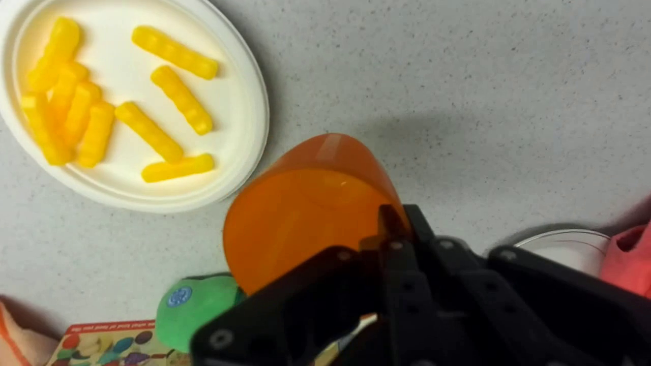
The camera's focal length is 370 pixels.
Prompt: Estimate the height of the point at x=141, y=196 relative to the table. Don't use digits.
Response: Two centimetres.

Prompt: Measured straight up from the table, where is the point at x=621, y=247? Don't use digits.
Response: Two centimetres.

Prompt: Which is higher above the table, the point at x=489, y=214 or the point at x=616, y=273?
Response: The point at x=616, y=273.

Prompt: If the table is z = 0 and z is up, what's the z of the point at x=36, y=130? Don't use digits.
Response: Two centimetres.

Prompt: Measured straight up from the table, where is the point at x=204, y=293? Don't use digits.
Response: Three centimetres.

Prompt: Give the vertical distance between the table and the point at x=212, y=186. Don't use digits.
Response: Two centimetres.

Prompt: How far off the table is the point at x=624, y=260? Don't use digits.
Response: Four centimetres.

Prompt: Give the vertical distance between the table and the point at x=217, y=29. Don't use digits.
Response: Two centimetres.

